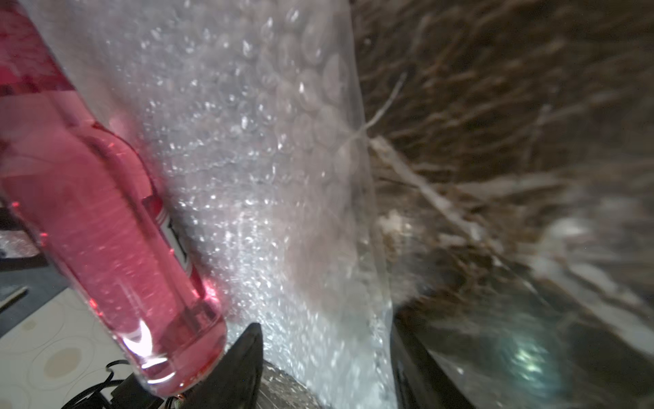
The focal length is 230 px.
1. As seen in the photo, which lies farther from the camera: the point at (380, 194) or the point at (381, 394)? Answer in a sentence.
Comparing the point at (380, 194) with the point at (381, 394), the object at greater depth is the point at (381, 394).
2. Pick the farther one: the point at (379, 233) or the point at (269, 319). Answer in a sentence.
Ranking the point at (379, 233) and the point at (269, 319) by depth, the farther comes out as the point at (269, 319).
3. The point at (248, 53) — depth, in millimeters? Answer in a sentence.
In camera coordinates, the point at (248, 53) has a depth of 76 millimeters.
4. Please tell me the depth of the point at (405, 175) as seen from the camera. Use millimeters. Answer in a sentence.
From the lens, the point at (405, 175) is about 68 millimeters away.
